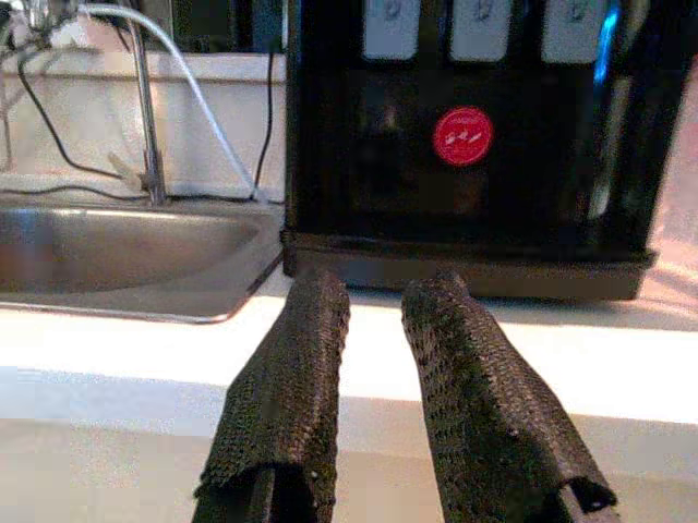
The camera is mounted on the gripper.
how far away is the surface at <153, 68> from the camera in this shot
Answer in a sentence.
In camera coordinates, the surface at <153, 68> has a depth of 661 millimeters.
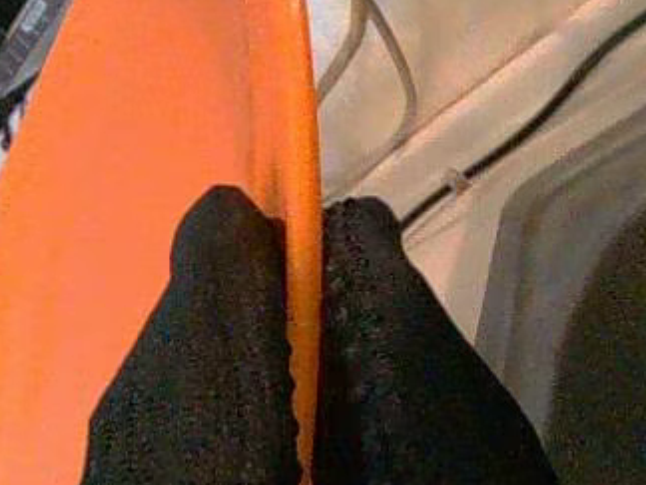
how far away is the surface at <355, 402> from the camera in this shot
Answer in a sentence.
In camera coordinates, the surface at <355, 402> has a depth of 71 millimeters.
